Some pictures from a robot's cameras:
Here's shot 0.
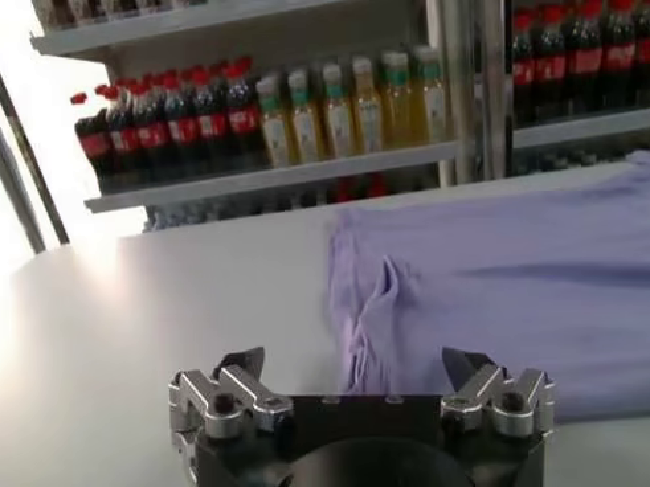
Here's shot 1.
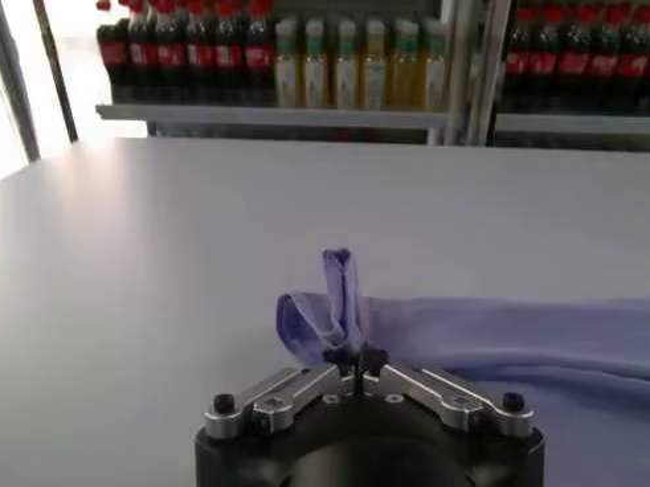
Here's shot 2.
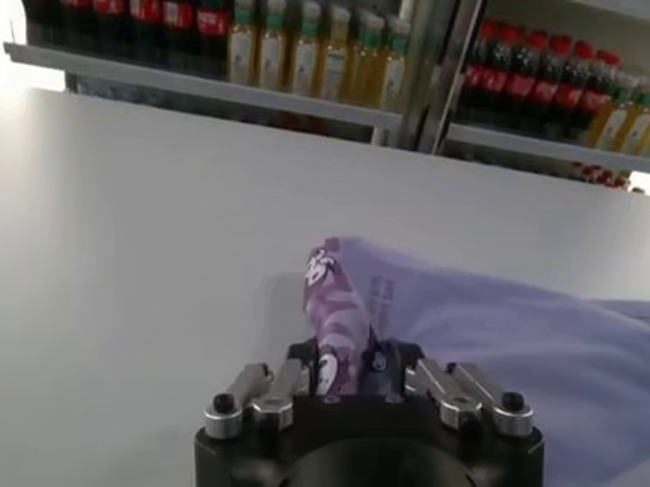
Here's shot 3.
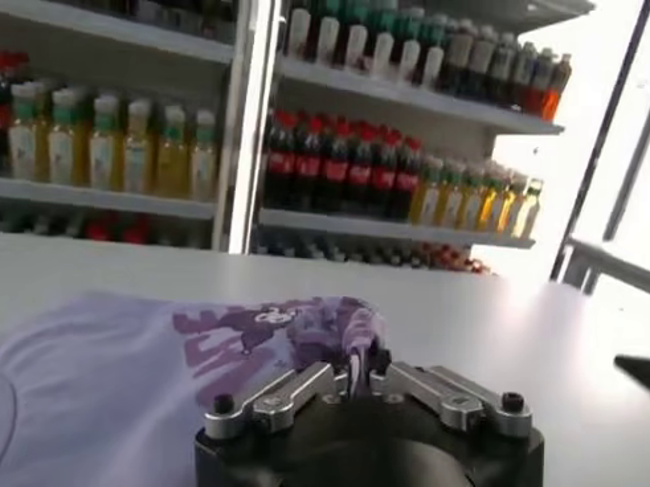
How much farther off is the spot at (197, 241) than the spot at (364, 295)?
By about 27.9 inches.

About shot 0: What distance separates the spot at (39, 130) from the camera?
Estimated at 64.1 inches.

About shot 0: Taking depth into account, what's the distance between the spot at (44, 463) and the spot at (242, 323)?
It comes to 5.3 inches.

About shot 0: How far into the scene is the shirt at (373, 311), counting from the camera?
Its depth is about 11.1 inches.

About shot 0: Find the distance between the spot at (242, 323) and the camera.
I'd say 12.1 inches.

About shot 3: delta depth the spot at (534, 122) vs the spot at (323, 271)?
About 27.4 inches.

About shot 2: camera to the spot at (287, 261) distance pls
Roughly 12.4 inches.

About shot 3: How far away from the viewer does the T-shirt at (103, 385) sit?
10.9 inches from the camera.

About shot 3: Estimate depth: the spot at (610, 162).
Its depth is about 85.9 inches.

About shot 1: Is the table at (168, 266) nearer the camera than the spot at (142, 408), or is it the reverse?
That would be the spot at (142, 408).

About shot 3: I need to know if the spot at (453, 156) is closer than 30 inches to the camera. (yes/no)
no

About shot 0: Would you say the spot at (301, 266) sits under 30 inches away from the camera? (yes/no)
yes

